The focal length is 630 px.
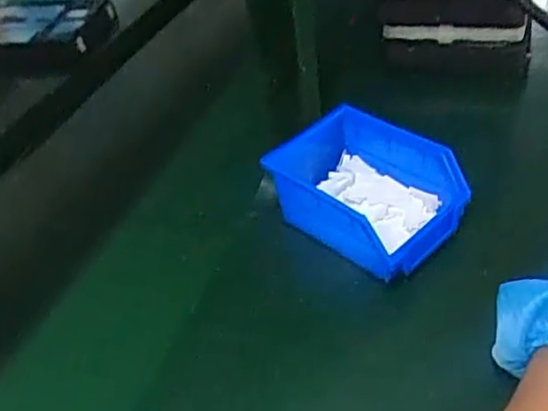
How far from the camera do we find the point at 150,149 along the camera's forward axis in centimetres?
85.5

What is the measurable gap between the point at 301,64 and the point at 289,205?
300 mm

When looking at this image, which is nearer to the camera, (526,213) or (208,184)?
(526,213)

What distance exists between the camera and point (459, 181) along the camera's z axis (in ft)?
1.640

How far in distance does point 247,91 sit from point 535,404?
609 millimetres

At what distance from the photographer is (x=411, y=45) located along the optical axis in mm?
701

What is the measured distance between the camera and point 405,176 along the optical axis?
545mm

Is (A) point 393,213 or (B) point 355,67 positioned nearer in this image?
(A) point 393,213

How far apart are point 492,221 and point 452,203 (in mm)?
362

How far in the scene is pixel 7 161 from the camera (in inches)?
31.63

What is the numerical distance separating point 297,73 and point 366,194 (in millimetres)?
314

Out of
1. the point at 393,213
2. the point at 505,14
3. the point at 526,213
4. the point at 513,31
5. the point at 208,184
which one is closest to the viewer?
the point at 393,213

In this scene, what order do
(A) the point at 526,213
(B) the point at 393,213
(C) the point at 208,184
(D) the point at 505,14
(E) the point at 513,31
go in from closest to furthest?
(B) the point at 393,213 → (E) the point at 513,31 → (D) the point at 505,14 → (A) the point at 526,213 → (C) the point at 208,184

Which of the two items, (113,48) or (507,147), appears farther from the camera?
(113,48)

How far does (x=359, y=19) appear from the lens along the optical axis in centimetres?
69.8

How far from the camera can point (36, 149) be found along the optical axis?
78.9 cm

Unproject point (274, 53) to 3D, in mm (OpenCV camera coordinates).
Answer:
(0, -186, 776)

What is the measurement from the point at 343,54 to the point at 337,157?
0.240 m

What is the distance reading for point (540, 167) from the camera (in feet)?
2.605

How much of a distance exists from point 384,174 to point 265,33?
275mm

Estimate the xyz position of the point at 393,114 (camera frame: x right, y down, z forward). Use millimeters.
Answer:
(143, -109, 757)

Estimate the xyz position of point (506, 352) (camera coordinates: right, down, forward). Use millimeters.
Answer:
(148, 93, 399)

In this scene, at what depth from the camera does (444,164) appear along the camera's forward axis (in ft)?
1.656
